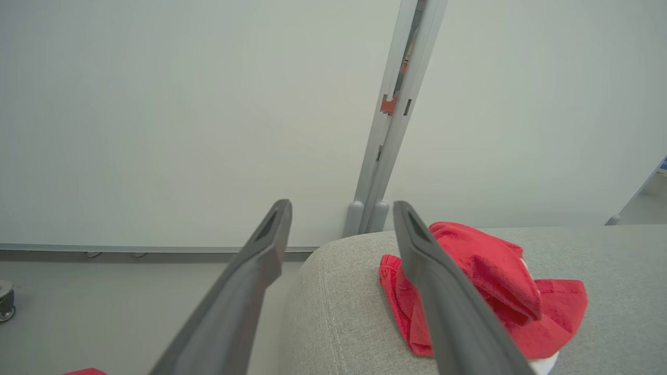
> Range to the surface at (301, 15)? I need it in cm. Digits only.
42.7
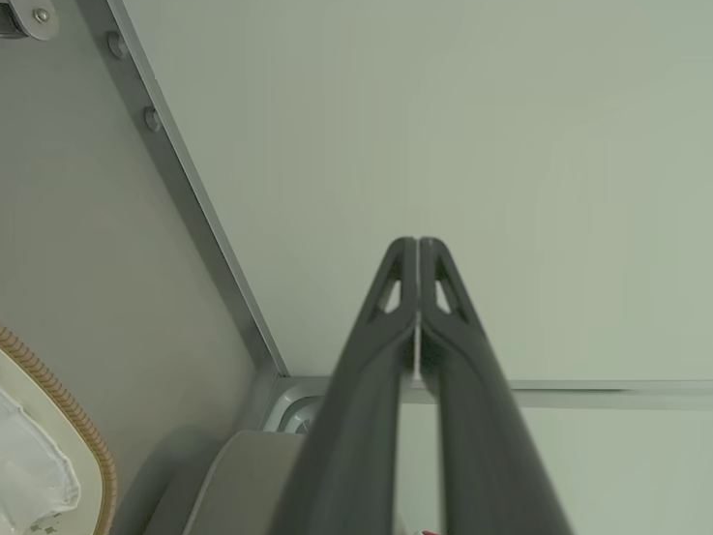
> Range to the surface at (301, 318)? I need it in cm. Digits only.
87.4
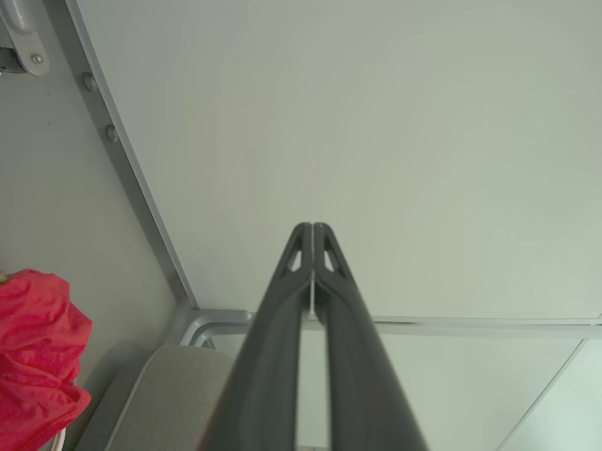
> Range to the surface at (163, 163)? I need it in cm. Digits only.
64.7
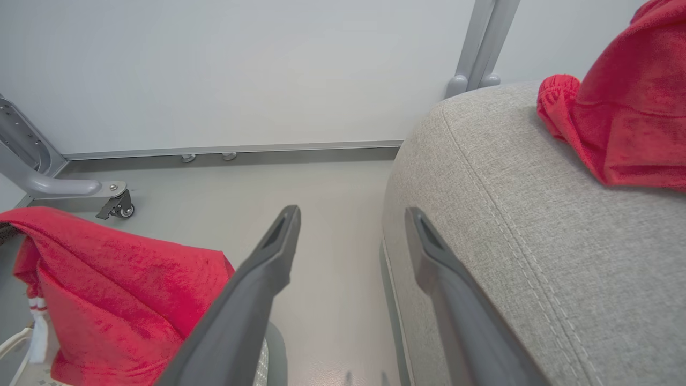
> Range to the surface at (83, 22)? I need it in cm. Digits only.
42.4
